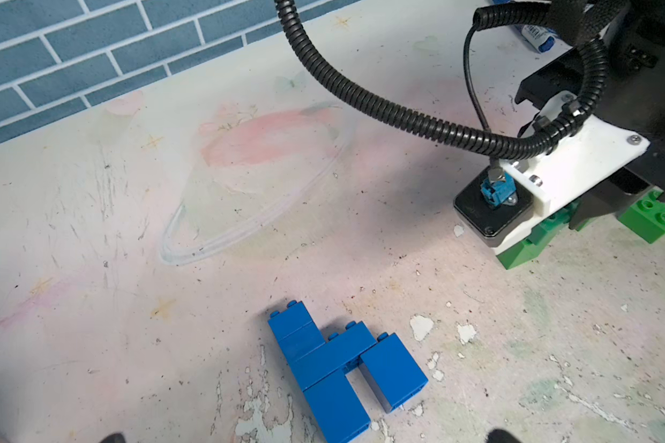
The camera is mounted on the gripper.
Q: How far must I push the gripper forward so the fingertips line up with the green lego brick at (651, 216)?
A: The green lego brick at (651, 216) is 9 in ahead.
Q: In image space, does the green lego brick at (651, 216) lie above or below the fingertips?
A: In the image, the green lego brick at (651, 216) is above the fingertips.
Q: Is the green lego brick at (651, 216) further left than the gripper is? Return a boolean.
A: False
